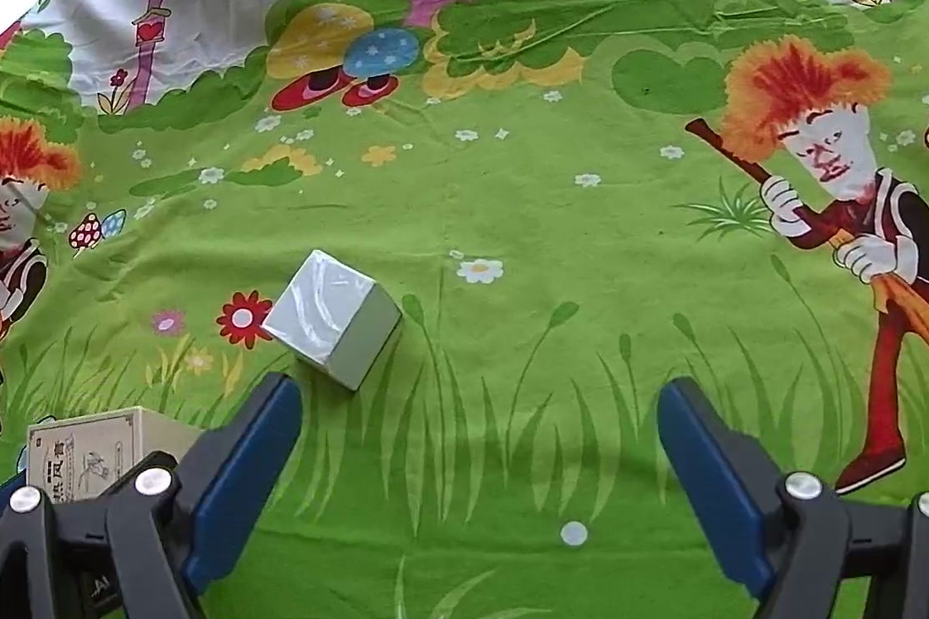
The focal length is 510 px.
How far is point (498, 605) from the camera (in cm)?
15.6
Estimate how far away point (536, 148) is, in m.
0.28
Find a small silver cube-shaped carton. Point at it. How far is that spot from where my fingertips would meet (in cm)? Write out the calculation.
Where the fingertips would meet: pixel (486, 377), depth ≈ 12.9 cm
Small silver cube-shaped carton: pixel (334, 317), depth ≈ 20.1 cm
Forward = object depth - fingertip depth = 20.1 - 12.9 = 7.2 cm
Right of the fingertips ≈ -6.1 cm
Down from the fingertips ≈ -0.4 cm
Distance = √(forward² + right² + down²) = √(7.2² + (-6.1)² + (-0.4)²) = 9.4 cm
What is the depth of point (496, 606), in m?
0.16
